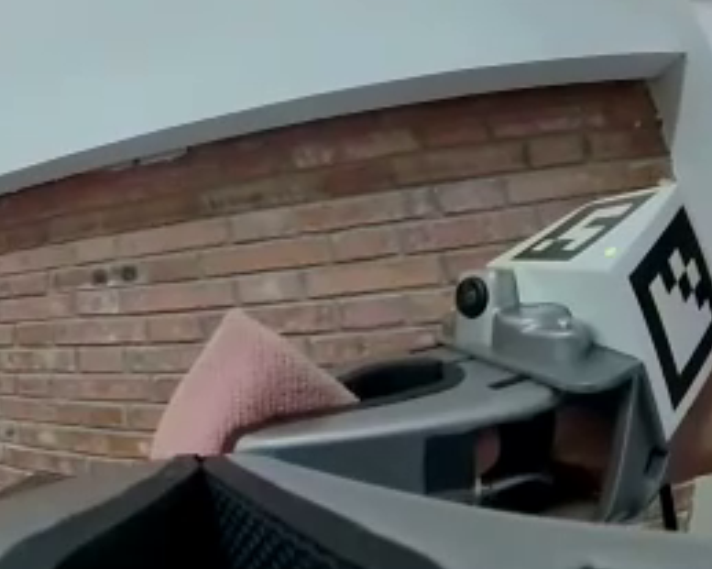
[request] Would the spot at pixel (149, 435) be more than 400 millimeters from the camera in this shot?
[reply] yes
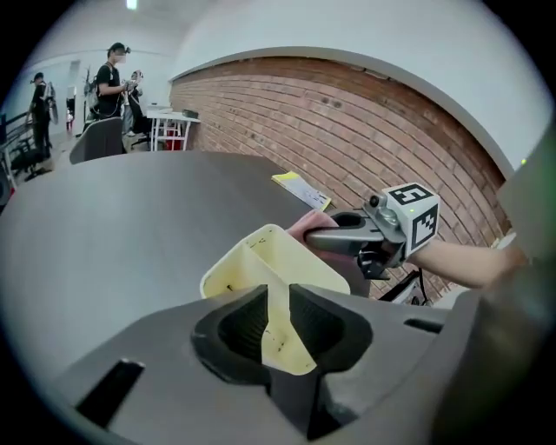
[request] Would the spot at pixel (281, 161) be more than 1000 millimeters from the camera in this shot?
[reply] no
